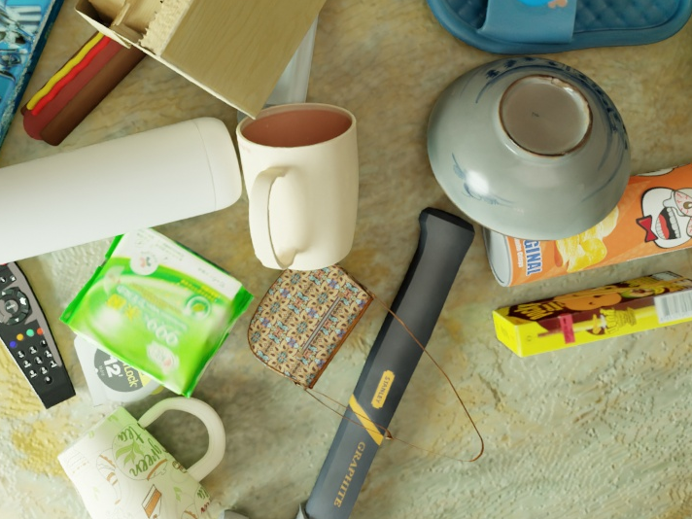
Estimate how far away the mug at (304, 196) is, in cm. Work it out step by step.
Endpoints: (297, 103), (297, 271)
True size ≈ 11.8 cm
Size in the image = 271 - 103 = 168 px
Focal length ≈ 890 px
Distance = focal length × true size / size in the image = 890 × 11.8 / 168 = 62.5 cm
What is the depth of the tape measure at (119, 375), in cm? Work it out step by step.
Endpoints: (74, 339), (159, 391)
True size ≈ 7.6 cm
Size in the image = √((159 - 74)² + (391 - 339)²) = 100 px
Distance = focal length × true size / size in the image = 890 × 7.6 / 100 = 67.6 cm
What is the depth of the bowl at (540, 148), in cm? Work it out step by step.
Endpoints: (426, 148), (630, 149)
True size ≈ 14.6 cm
Size in the image = √((630 - 426)² + (149 - 148)²) = 204 px
Distance = focal length × true size / size in the image = 890 × 14.6 / 204 = 63.7 cm
